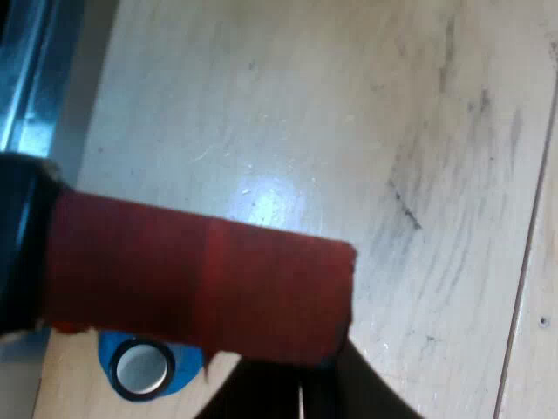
The real-world distance between the surface at 45,364 and the tabletop at 305,105 is approximately 183 mm.
The camera sees the surface at 59,69 at a depth of 214 mm.
From where the picture was taken, the surface at 173,322 is about 77 mm away.
